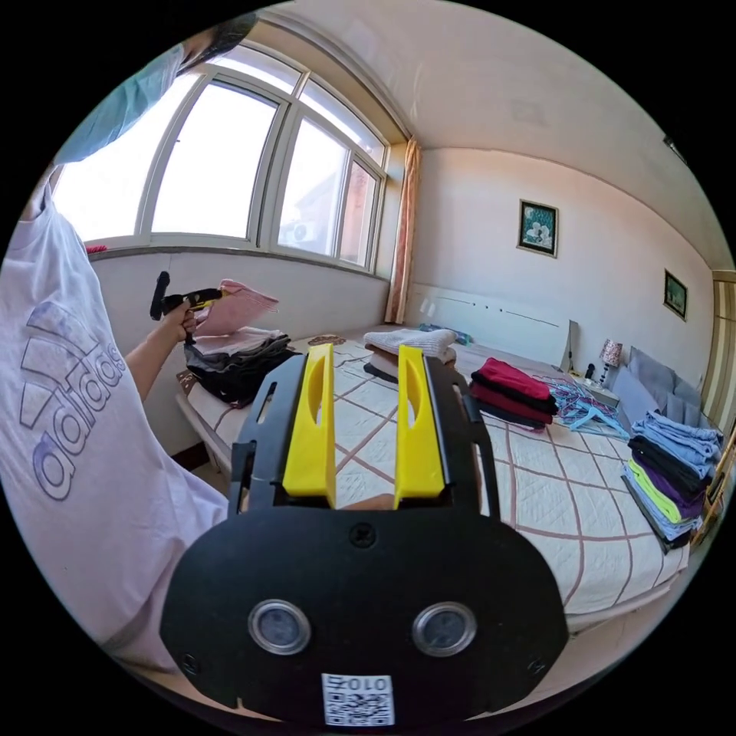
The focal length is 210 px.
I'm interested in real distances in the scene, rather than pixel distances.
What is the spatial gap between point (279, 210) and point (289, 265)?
461mm

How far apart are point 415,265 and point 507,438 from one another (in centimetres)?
249.4

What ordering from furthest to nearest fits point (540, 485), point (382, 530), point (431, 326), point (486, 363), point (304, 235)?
point (431, 326)
point (304, 235)
point (486, 363)
point (540, 485)
point (382, 530)

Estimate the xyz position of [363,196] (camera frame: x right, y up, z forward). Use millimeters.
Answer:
(-55, 2042, 1956)

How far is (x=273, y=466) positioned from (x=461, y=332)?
2.700m

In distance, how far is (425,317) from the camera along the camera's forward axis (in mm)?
2634

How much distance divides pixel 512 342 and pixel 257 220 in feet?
8.883

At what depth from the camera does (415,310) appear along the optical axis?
2.681 meters

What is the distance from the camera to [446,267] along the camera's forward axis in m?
2.343

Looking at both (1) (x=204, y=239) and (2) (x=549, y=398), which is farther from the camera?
(1) (x=204, y=239)

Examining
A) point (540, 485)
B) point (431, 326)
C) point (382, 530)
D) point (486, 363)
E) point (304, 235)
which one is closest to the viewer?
point (382, 530)

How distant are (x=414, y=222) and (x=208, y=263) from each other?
2.242m

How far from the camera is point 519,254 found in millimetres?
1887

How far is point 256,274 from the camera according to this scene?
3.491 ft

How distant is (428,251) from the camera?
2.376 m

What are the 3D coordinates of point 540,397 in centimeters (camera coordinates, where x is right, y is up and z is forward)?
(61.3, -7.6, 61.5)

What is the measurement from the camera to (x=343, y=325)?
190.4 centimetres

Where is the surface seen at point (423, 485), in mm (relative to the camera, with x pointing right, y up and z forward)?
(18, -34, 61)

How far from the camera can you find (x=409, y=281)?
8.042 feet

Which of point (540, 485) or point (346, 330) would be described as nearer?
point (540, 485)

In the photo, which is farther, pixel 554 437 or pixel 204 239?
pixel 204 239

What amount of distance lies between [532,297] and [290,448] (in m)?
2.832

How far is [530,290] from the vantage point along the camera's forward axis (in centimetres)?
193.4
